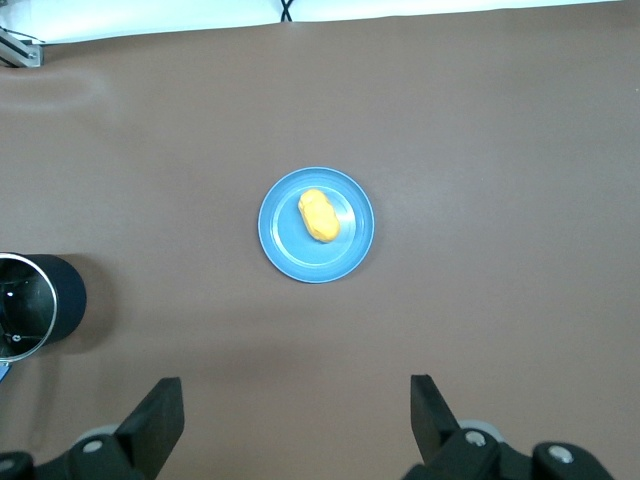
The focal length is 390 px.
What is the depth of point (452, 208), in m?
0.678
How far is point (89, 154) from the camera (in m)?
0.690
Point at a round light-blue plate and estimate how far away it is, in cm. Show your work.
Location: (310, 260)
Edges: (275, 184), (357, 265)
Size in pixels = sqrt((357 - 275)^2 + (265 - 184)^2) = 115 px
Physical size ≈ 19.7 cm
Distance from the camera = focal length * physical size / size in pixels = 390 * 19.7 / 115 = 66.8 cm
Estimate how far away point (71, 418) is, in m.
0.681
